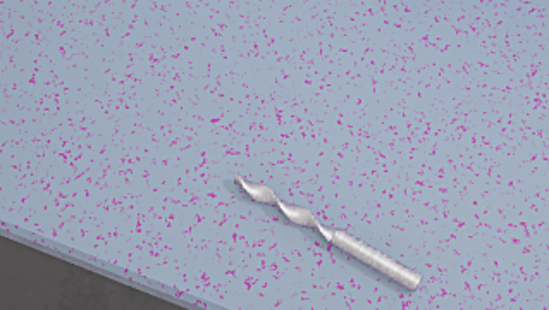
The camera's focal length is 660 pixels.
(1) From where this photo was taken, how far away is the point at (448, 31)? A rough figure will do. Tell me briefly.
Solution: Approximately 21cm.
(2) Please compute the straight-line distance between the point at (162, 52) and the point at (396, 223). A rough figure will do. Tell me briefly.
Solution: approx 9cm
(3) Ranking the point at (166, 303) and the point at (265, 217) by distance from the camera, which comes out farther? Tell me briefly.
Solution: That's the point at (166, 303).
